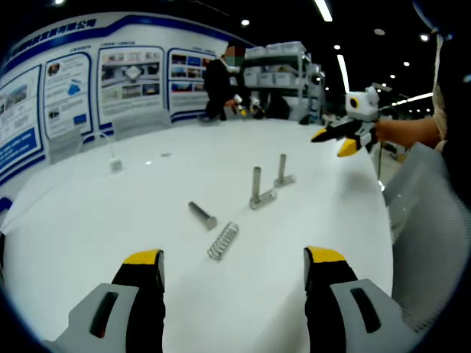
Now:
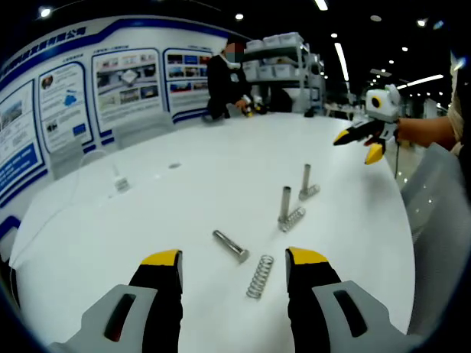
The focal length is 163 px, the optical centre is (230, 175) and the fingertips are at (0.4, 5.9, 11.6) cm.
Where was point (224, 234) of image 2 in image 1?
[198, 206]
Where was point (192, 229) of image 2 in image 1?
[172, 202]
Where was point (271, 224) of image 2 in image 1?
[243, 202]
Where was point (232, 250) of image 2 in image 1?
[202, 218]
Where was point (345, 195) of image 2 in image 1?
[320, 186]
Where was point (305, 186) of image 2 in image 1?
[281, 176]
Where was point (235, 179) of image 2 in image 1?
[218, 167]
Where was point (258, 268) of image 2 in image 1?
[222, 234]
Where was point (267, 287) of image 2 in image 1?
[228, 251]
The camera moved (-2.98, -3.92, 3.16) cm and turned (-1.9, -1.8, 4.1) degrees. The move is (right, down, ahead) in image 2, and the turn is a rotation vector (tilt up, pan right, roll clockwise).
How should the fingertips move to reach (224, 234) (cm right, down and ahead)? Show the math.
In image 1: (198, 206)
Lens distortion: small
Without the rotation = (198, 206) rotated by (1.9, 1.8, -4.1) degrees = (206, 202)
Disparity in y = 202 − 234 = -32 px
Pixels from centre = 202 − 175 = 27 px
Depth = (focal length × move down − pixels from centre × move ahead) ÷ disparity = (163 × (-3.92) − 27 × 3.16) ÷ (-32) = (-638.96 − 85.32) ÷ (-32) = -724.28 ÷ (-32) = 22.6 cm
Right of the camera ≈ -0.9 cm
Down from the camera ≈ 8.7 cm
From the fingertips = (right, down, depth) − fingertips = (-0.9, 8.7, 22.6) − (0.4, 5.9, 11.6) = (-1.3, 2.8, 11.0) cm
Would closing now pinch that exact spot? no
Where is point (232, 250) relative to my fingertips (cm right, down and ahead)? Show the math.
In image 1: (202, 218)
Lens distortion: too large to triangulate
Depth by eye ≈ 18.1 cm
Right of the camera ≈ 0.2 cm
Down from the camera ≈ 9.0 cm
From the fingertips = (right, down, depth) − fingertips = (0.2, 9.0, 18.1) − (0.4, 5.9, 11.6) = (-0.2, 3.1, 6.5) cm
Would closing now pinch that exact spot? no
